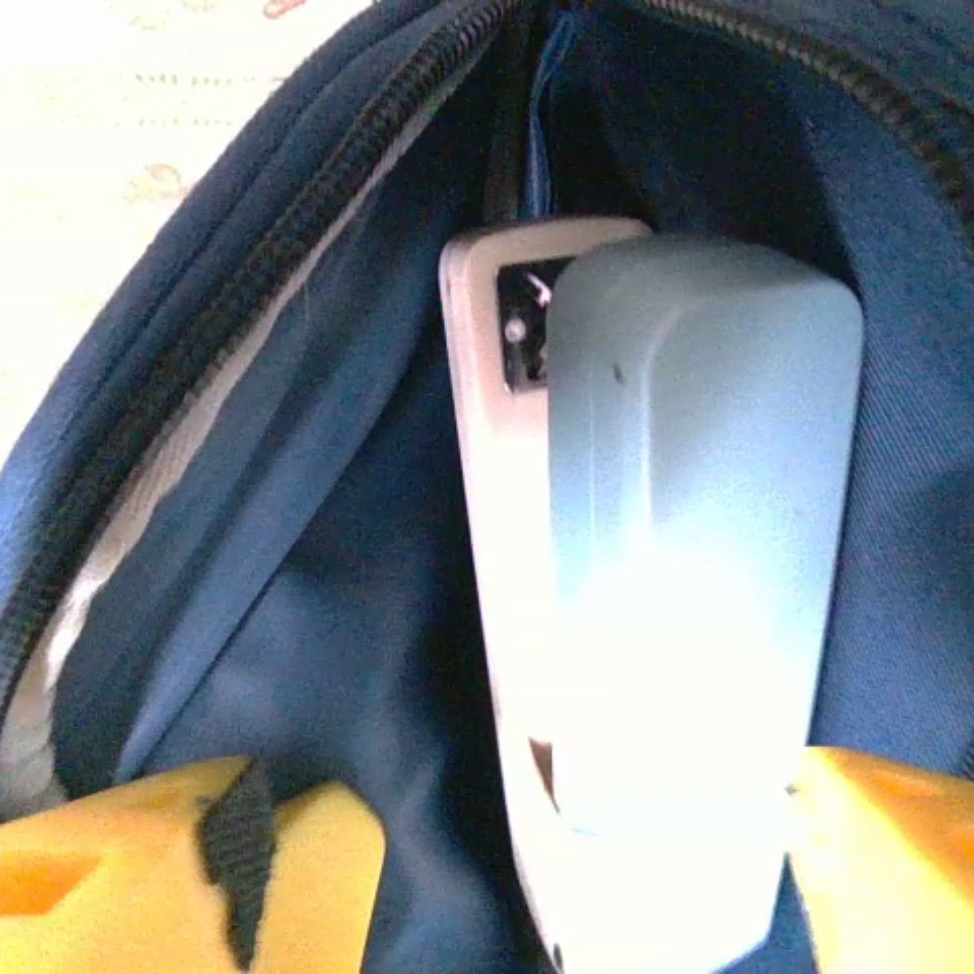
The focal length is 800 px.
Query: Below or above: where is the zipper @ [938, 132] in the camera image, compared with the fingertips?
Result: Above
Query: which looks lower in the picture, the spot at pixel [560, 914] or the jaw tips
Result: The spot at pixel [560, 914]
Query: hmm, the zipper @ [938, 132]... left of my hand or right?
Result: Right
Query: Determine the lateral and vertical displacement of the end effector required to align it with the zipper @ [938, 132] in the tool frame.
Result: Right 4.4 centimetres and up 7.0 centimetres
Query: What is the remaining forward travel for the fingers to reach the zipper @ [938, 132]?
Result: 2.3 centimetres
